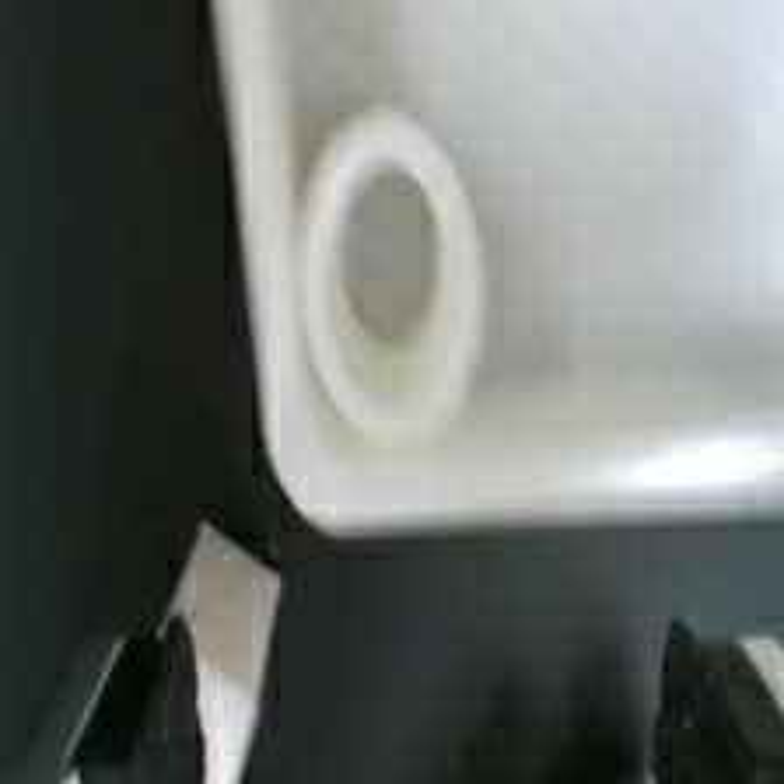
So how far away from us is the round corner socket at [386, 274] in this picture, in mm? 132
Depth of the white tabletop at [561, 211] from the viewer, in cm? 13.2
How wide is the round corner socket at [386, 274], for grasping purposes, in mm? 37
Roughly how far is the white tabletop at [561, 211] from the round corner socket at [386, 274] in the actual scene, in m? 0.042
